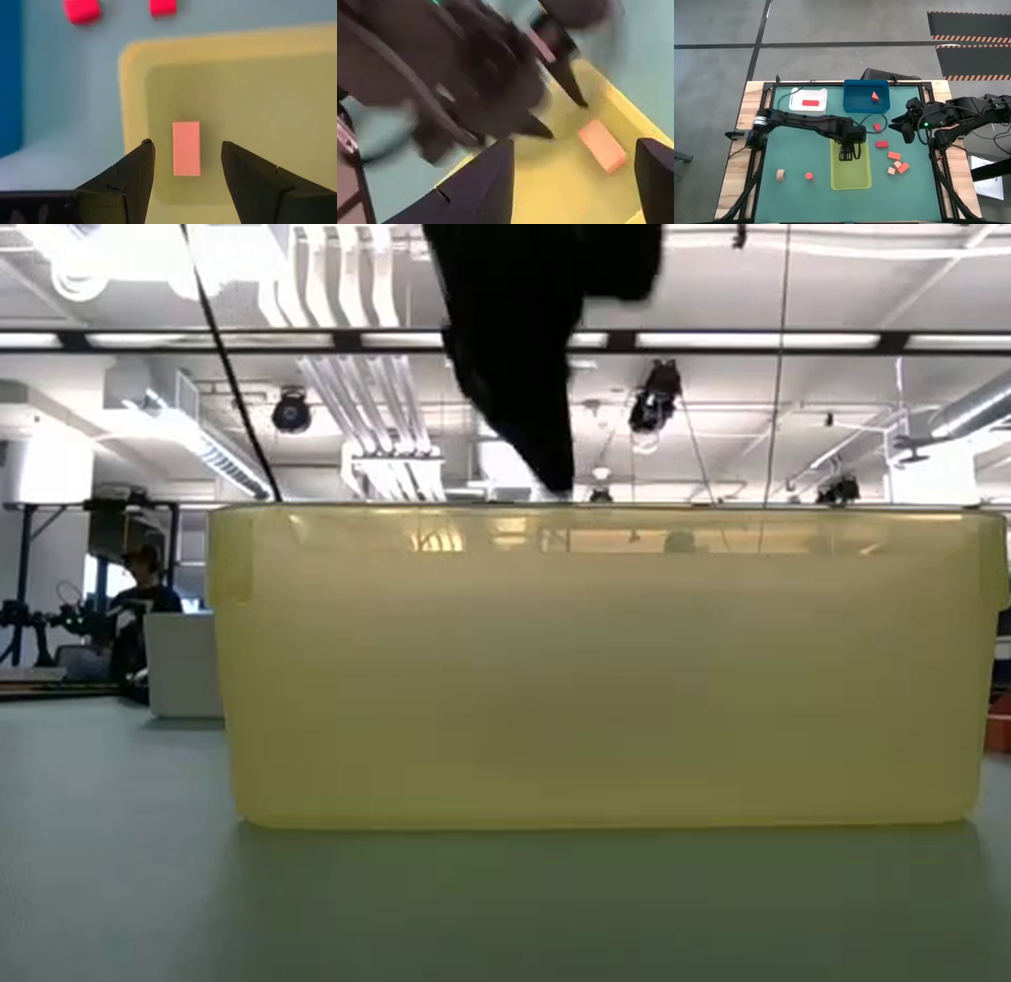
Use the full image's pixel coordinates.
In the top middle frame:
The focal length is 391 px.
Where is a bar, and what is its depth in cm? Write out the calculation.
Position in the image: (602, 146)
Edge pixels: (586, 126), (620, 166)
Size in pixels = √((620 - 586)² + (166 - 126)²) = 52 px
Physical size ≈ 6.4 cm
Depth = focal length · physical size / size in pixels = 391 · 6.4 / 52 = 48.1 cm
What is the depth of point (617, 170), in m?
0.449
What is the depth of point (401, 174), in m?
0.608
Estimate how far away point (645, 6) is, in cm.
53.3
